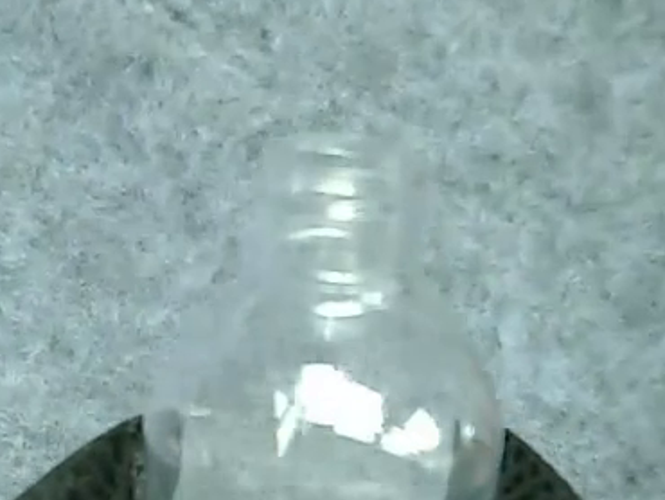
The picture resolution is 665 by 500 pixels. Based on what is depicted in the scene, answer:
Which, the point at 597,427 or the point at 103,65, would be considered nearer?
the point at 103,65

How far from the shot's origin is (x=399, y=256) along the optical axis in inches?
7.06

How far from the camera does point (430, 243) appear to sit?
18.5 centimetres

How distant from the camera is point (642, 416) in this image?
198mm

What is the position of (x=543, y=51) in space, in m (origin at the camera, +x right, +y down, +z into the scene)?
(0.045, -0.042, 0.180)

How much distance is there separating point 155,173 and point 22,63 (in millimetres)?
36

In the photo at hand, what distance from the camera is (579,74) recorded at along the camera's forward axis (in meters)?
0.18

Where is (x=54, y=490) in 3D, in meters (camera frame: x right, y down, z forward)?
(-0.035, 0.031, 0.100)

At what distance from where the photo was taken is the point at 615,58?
0.597 ft

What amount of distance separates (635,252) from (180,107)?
107mm

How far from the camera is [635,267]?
0.628 feet

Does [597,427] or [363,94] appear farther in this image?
[597,427]

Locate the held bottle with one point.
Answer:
(335, 304)

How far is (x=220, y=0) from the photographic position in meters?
0.17

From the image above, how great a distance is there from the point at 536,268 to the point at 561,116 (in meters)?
0.03

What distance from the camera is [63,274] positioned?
0.18 m

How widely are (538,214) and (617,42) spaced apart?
0.04m
